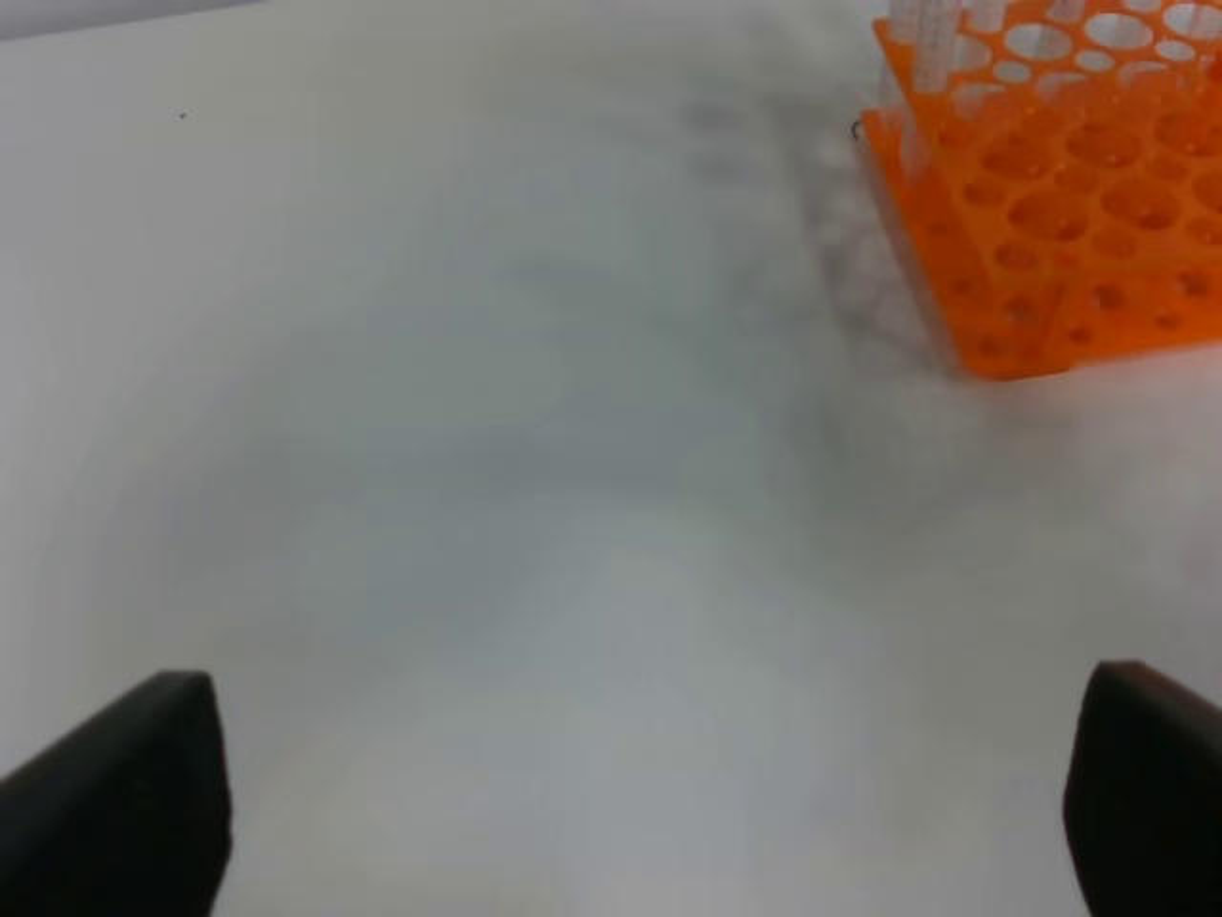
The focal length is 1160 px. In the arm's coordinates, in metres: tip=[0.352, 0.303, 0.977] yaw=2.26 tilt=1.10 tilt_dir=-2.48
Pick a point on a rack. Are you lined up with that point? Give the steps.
Rack: pixel (1072, 209)
Where the gripper would land if lowered vertically: below the picture
Offset right in the picture ≈ 0.164 m
Offset up in the picture ≈ 0.276 m
Picture right, in the arm's axes = (cos(yaw), sin(yaw)) = (cos(2.26), sin(2.26)) = (-0.636, 0.772)
Picture up, in the arm's axes = (-sin(yaw), cos(yaw)) = (-0.772, -0.636)
Move = offset right × picture right + offset up × picture up = 0.164 × (-0.636, 0.772) + 0.276 × (-0.772, -0.636) = (-0.317, -0.049) m
New position = tip + move = (0.352, 0.303) + (-0.317, -0.049) = (0.035, 0.254) m
Distance to move = √((-0.317)² + (-0.049)²) = 0.321 m
Lined up (within 0.02 m)? 0.321 ≥ 0.02, so no
